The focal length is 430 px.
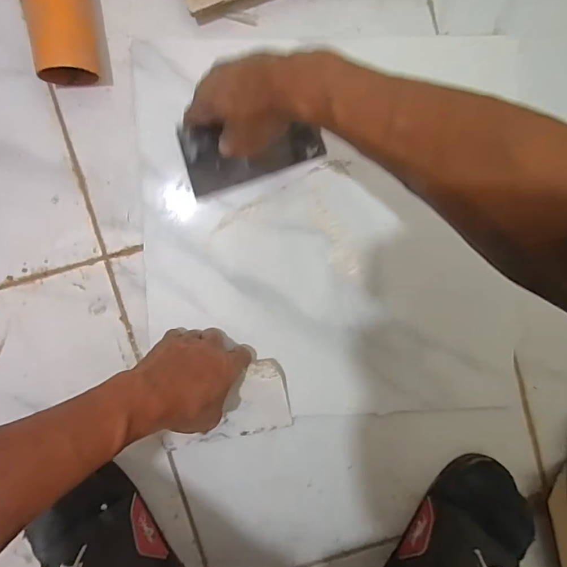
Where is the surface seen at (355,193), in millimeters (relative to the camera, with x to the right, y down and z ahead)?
(75, -96, 450)

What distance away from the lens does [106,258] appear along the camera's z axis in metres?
0.452

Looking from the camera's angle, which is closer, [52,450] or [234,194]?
[52,450]

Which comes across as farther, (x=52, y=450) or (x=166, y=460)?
(x=166, y=460)

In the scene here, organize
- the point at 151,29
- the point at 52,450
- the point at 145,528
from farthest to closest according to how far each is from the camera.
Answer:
the point at 145,528 → the point at 151,29 → the point at 52,450

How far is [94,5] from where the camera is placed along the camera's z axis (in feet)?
1.354

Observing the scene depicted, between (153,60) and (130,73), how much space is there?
0.027 m

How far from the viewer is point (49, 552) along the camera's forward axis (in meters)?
0.436

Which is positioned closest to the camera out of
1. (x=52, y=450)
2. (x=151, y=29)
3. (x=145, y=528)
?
(x=52, y=450)

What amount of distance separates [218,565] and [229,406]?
0.648 feet

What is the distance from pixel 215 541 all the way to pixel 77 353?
0.870ft

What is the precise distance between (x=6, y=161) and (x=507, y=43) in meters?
0.544

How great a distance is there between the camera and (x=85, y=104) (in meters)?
0.432

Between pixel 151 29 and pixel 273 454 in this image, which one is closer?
pixel 151 29

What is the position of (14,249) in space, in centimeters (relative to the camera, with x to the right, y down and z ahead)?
(-28.2, -3.6, 43.9)

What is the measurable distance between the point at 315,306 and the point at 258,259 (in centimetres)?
8.0

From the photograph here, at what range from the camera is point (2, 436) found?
9.50 inches

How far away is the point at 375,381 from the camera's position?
0.475m

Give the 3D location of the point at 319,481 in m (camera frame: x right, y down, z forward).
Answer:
(0.039, 0.222, 0.493)

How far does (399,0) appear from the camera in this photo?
44.3 centimetres

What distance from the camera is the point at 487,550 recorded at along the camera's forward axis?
0.452 m

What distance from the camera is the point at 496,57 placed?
1.509 feet

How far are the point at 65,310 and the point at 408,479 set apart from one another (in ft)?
1.424
